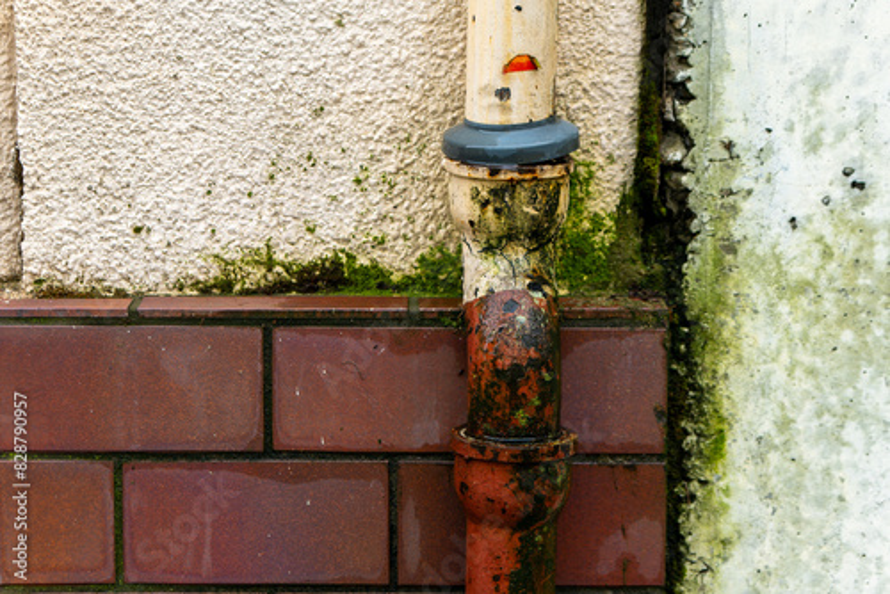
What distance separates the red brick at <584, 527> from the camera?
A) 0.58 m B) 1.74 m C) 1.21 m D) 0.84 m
C

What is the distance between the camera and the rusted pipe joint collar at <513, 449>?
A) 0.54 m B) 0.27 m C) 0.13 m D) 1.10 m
D

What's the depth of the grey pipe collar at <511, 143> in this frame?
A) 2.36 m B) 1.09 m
B

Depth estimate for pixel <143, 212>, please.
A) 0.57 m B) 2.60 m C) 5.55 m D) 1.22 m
D

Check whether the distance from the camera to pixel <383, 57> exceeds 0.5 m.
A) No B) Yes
B

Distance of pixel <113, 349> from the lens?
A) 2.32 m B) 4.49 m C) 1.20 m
C

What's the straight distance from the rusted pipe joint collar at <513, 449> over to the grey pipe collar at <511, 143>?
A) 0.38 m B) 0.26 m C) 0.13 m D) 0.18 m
B

